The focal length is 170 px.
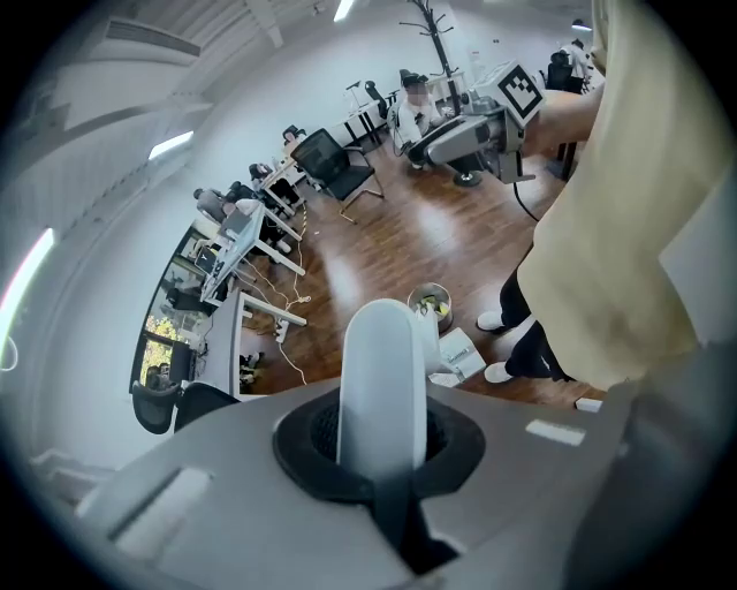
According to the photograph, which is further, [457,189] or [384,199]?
[384,199]

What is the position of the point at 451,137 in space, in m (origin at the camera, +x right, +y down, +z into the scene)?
(0.089, -0.167, 0.145)

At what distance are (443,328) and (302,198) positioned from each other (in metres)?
3.235

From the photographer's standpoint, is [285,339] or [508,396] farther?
[285,339]

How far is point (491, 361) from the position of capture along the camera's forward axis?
0.871 m

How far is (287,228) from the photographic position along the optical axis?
212.9 centimetres

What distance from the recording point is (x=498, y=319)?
0.886m

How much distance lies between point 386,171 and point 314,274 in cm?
173.6

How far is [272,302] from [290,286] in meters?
0.363

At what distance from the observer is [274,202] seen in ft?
8.794

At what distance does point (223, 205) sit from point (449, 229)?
2387 mm

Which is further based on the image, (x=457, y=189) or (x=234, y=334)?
(x=457, y=189)

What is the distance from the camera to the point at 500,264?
1058 millimetres

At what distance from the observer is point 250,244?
1.406 metres

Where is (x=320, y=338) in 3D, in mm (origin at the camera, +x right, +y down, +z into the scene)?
(-452, 443, 1487)

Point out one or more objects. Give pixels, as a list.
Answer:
- dustpan (460,354)
- trash can (428,304)

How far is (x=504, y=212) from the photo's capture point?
3.849 ft

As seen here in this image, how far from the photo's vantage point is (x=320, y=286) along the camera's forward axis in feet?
5.772
